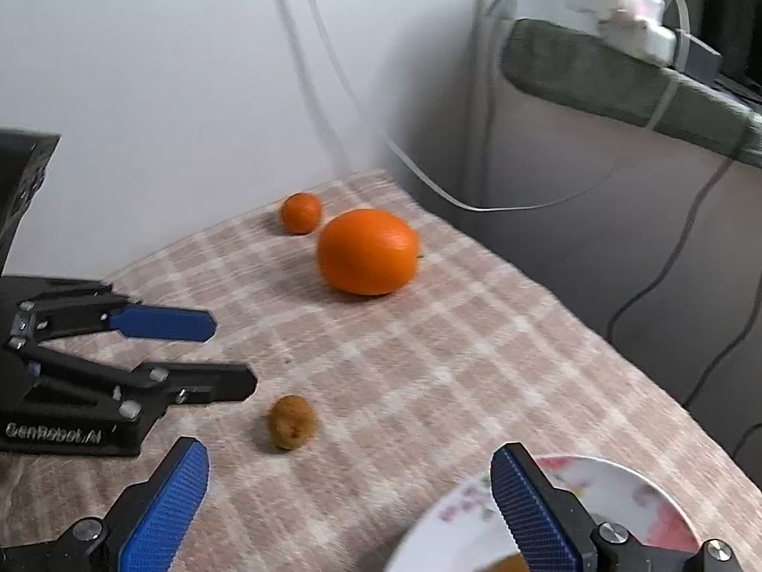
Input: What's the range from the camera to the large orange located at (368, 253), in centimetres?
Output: About 28.2 centimetres.
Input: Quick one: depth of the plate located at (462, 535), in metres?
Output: About 0.172 metres.
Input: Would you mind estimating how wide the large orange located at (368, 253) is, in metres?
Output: About 0.072 metres.
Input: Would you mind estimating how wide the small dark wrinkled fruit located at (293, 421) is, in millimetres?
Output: About 29 millimetres.
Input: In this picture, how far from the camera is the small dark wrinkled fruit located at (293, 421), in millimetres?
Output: About 222 millimetres.
